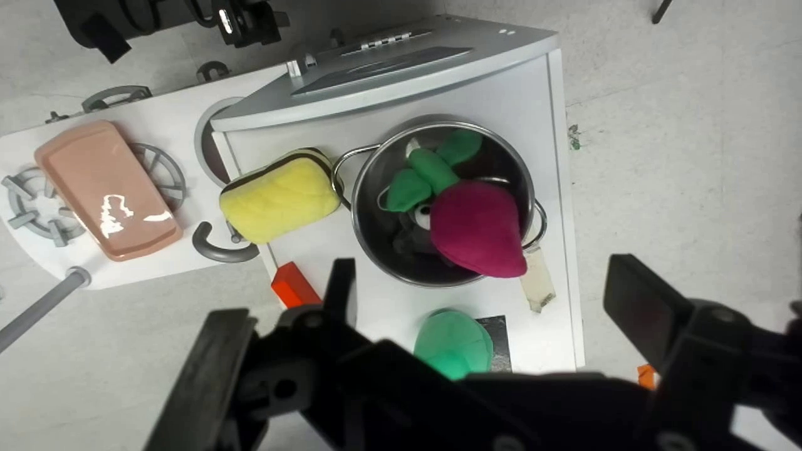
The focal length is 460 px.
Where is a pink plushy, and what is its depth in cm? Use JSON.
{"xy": [474, 210], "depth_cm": 29.6}
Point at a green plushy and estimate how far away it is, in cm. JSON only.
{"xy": [410, 190], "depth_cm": 32.0}
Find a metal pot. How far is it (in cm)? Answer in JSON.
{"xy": [427, 271], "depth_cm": 34.0}
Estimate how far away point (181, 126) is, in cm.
72.1
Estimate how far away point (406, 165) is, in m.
0.343
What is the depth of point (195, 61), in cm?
111.1
